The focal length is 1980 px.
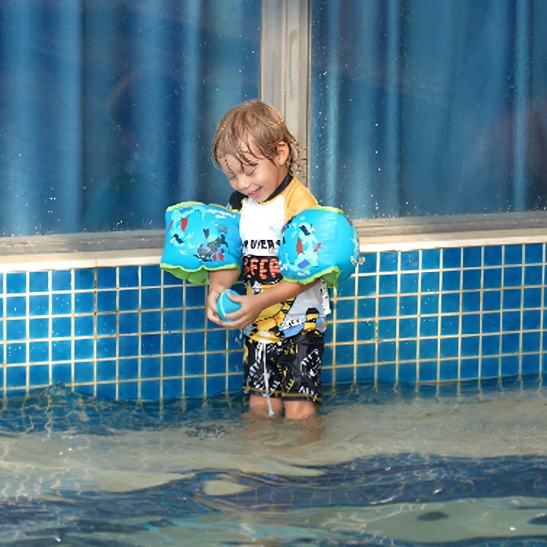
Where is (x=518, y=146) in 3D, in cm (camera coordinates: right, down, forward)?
(113, -59, 918)

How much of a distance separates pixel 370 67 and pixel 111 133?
122cm

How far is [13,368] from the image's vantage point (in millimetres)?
8025

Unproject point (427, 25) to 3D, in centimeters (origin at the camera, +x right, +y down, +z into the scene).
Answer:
(67, -108, 867)

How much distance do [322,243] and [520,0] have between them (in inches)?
85.4

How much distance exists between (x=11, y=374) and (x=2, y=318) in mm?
258

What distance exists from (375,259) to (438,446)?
1174mm

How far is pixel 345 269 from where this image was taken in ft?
24.1

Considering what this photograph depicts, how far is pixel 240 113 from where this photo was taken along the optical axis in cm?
734

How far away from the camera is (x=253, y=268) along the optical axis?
7688mm

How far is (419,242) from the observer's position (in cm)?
863

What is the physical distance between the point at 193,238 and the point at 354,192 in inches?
52.6

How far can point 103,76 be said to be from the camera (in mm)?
8106

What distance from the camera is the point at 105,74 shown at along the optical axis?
8106mm

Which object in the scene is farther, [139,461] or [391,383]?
[391,383]

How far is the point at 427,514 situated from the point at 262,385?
1628mm

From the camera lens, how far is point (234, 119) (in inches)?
288

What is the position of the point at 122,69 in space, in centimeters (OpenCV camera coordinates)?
(-62, -84, 813)

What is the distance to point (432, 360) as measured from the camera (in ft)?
29.1

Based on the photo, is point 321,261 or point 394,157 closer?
point 321,261
